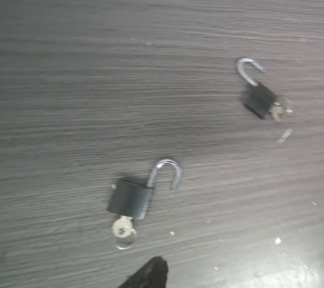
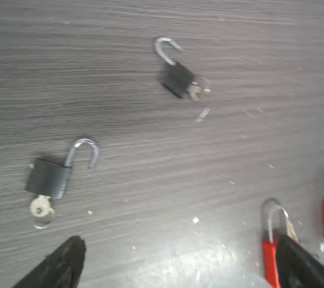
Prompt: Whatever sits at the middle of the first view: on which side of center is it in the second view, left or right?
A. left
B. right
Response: A. left

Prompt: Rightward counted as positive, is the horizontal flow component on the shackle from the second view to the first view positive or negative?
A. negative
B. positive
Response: B. positive

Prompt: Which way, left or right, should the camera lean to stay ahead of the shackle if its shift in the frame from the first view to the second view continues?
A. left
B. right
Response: A. left

